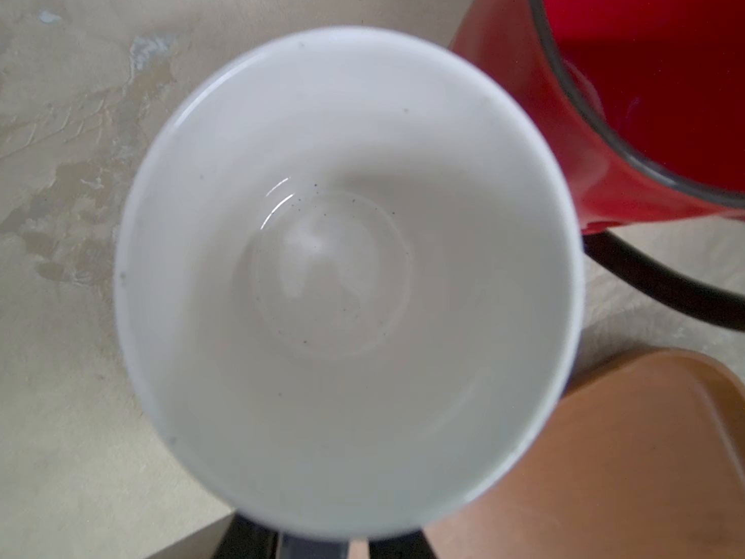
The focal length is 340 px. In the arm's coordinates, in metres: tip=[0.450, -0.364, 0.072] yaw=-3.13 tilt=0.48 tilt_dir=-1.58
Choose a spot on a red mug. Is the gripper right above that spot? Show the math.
Red mug: pixel (729, 88)
Going straight down, the gripper lands at: (322, 445)
Gap right in the picture ~ 0.119 m
Gap up in the picture ~ 0.095 m
Picture right, in the arm's axes = (cos(yaw), sin(yaw)) = (cos(-3.13), sin(-3.13)) = (-1.000, -0.012)
Picture up, in the arm's axes = (-sin(yaw), cos(yaw)) = (0.012, -1.000)
Move = gap right * picture right + gap up * picture up = 0.119 * (-1.000, -0.012) + 0.095 * (0.012, -1.000) = (-0.118, -0.096) m
Goal = tip + move = (0.450, -0.364) + (-0.118, -0.096) = (0.332, -0.460) m
Length of the move = sqrt((-0.118)**2 + (-0.096)**2) = 0.152 m
Lined up (within 0.02 m)? 0.152 >= 0.02, so no
